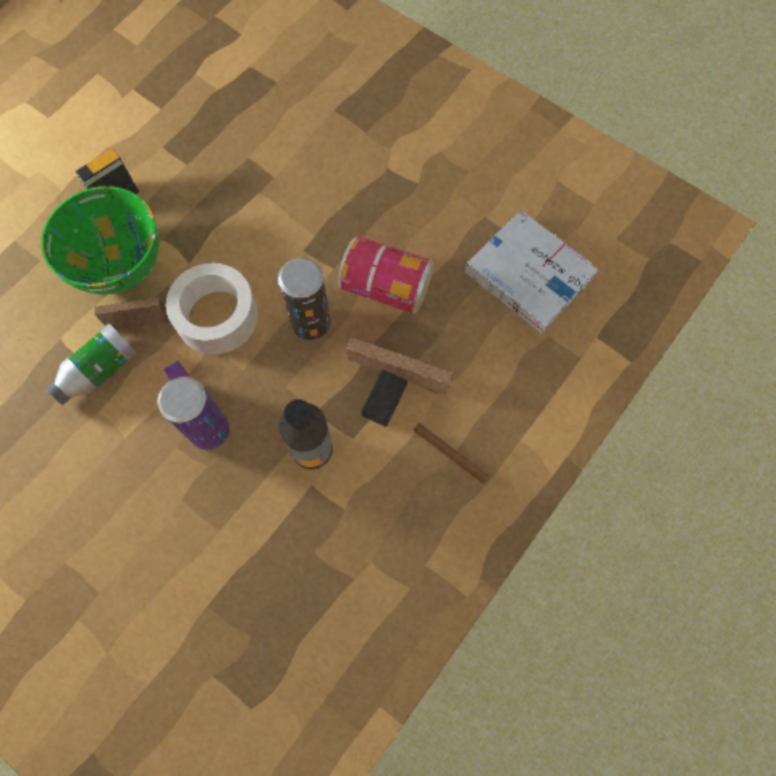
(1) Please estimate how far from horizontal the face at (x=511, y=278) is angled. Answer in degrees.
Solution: 0 degrees
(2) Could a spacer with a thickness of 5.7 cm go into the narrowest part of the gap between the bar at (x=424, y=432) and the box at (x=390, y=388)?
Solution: No
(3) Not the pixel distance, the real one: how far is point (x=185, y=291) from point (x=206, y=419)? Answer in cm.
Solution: 21.1 cm
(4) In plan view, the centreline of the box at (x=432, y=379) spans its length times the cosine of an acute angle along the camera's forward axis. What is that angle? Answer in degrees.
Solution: 72 degrees
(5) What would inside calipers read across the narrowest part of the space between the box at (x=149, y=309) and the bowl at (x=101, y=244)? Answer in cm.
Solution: 1.7 cm
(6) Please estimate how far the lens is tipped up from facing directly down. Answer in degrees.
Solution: 19 degrees
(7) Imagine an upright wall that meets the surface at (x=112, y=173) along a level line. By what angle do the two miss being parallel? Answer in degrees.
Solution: 1 degree
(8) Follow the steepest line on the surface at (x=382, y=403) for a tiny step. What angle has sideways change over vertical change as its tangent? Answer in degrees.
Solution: 89 degrees
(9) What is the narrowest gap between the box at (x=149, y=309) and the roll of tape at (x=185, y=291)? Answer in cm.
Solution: 0.8 cm
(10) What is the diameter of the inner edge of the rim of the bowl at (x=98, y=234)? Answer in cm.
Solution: 14.2 cm
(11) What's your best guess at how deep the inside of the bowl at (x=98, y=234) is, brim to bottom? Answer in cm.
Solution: 7.6 cm
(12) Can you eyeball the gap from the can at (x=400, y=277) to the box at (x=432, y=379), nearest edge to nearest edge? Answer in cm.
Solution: 6.3 cm
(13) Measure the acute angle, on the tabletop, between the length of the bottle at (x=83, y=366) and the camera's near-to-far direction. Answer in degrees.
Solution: 42 degrees
